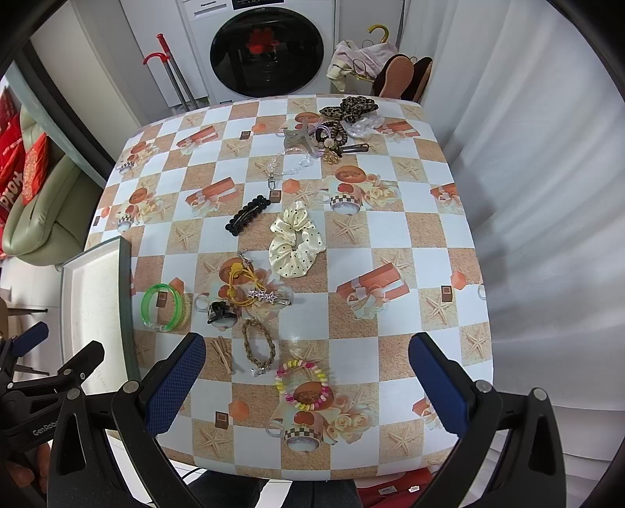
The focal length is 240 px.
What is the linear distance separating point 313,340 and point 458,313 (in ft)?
0.73

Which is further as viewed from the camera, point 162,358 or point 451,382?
point 162,358

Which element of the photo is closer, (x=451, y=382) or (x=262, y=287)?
(x=451, y=382)

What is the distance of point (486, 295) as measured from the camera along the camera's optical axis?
502 millimetres

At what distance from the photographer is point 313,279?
335mm

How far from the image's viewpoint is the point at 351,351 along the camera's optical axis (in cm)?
30.1

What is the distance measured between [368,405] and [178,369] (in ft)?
0.91

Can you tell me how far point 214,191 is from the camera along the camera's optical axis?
1.278 ft

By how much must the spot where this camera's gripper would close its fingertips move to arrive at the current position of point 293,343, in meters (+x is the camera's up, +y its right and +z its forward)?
(-0.064, -0.018, 0.178)

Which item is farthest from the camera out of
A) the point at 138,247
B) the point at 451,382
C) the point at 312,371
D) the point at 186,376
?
the point at 138,247

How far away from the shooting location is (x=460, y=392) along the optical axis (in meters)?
0.06

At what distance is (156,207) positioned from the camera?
38.8 centimetres

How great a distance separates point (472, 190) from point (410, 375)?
544mm

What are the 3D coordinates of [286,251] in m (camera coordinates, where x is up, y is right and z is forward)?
(0.021, -0.028, 0.329)

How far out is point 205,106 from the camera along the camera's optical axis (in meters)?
0.98

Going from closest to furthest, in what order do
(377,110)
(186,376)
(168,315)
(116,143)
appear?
(186,376)
(168,315)
(377,110)
(116,143)

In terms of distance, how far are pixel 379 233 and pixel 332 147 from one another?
18.7 centimetres

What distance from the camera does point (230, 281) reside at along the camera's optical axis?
32.8 centimetres

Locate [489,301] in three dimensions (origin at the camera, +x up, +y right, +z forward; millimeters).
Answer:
(-90, 476, 490)

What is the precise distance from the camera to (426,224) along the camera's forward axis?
357 millimetres

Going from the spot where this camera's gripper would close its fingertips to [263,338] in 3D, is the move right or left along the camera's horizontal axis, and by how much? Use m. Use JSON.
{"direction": "left", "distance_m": 0.059}

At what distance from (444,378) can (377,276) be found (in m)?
0.27

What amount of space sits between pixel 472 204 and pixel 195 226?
69.9 cm

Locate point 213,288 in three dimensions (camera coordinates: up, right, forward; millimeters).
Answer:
(-32, -136, 335)

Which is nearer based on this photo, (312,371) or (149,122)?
(312,371)

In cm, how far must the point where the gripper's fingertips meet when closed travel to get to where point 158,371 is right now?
8.1

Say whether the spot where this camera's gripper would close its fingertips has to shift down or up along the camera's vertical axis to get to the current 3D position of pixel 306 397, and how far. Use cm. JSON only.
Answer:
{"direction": "down", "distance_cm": 13.6}
